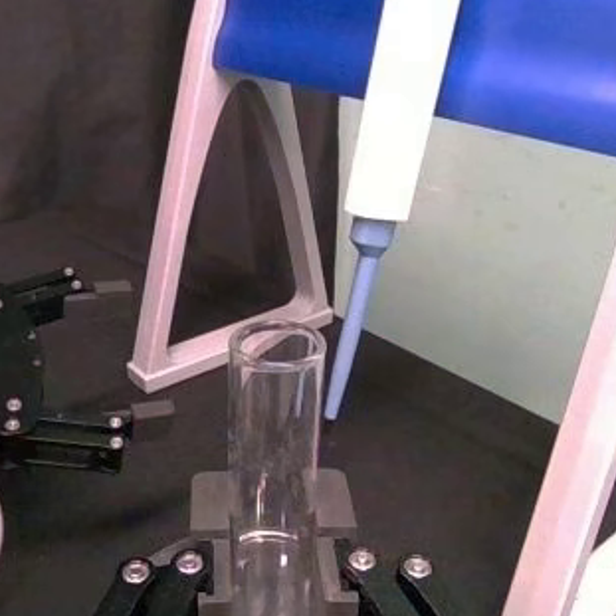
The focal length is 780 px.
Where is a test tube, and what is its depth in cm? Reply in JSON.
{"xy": [296, 365], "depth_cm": 13.5}
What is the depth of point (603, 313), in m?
0.274
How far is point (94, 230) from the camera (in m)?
0.756
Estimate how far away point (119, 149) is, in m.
0.837
